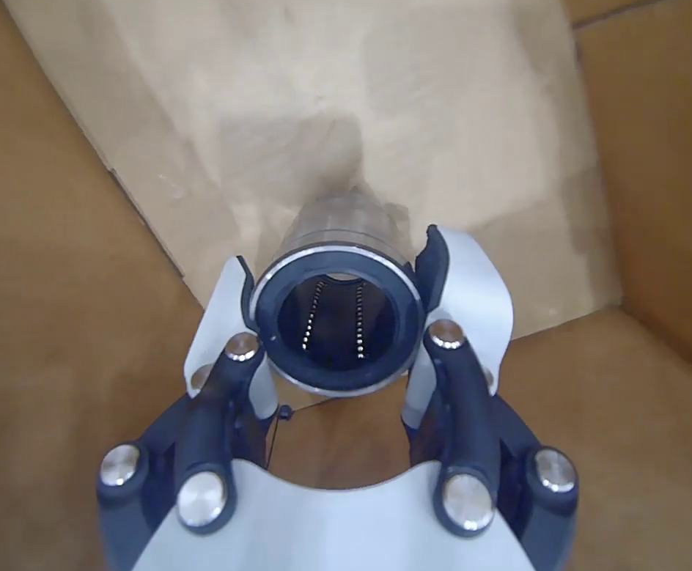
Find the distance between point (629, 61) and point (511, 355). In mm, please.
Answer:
The distance is about 147 mm.
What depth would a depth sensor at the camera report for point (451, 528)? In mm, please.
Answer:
Roughly 57 mm.
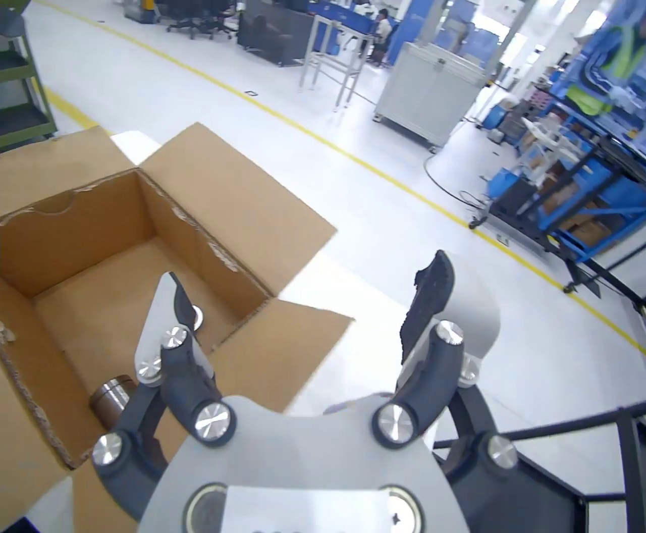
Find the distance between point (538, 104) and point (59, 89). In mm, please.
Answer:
The distance is about 6111 mm.
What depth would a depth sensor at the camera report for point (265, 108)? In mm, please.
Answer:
Roughly 2416 mm.
